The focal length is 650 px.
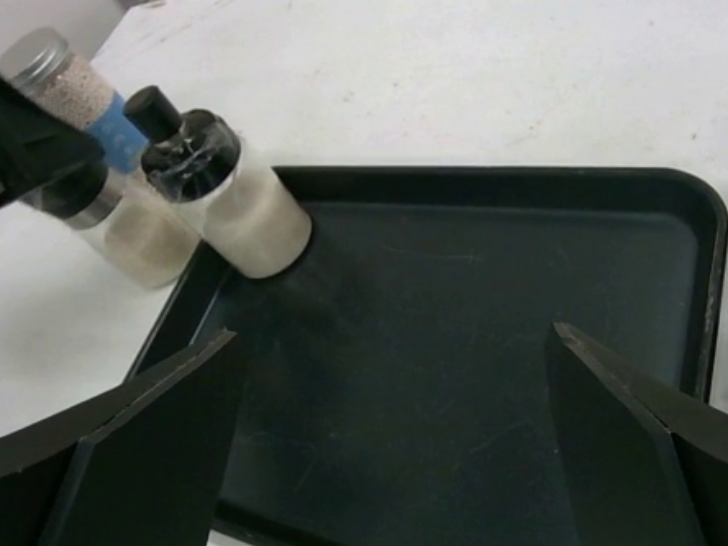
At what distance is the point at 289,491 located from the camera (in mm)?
359

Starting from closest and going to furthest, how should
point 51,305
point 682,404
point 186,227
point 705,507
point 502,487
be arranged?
point 705,507
point 682,404
point 502,487
point 186,227
point 51,305

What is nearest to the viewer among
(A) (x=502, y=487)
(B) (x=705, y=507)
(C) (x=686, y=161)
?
(B) (x=705, y=507)

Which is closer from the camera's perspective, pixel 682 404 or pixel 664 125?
pixel 682 404

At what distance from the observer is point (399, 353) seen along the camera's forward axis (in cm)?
37.6

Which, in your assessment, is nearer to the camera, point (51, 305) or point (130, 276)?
point (130, 276)

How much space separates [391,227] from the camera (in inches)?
16.99

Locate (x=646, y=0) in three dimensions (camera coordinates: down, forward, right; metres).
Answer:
(-0.195, 0.439, 0.202)

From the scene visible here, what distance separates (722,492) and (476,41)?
48.2cm

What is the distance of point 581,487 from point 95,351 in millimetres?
451

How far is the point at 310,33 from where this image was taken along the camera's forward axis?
0.610 meters

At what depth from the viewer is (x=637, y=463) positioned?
0.087 m

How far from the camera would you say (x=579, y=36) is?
44.9 centimetres

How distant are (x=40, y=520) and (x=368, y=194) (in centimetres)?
38.5

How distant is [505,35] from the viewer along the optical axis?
48.5 centimetres

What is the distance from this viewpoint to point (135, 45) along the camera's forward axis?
2.522 feet

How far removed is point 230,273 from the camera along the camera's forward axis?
0.476 m

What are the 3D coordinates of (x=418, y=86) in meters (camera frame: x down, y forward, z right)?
(-0.146, 0.498, 0.043)

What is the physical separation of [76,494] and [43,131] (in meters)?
0.357

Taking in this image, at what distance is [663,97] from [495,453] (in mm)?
244

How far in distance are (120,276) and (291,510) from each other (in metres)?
0.273

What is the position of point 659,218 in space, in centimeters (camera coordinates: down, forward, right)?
(-3.0, 34.3, 16.3)
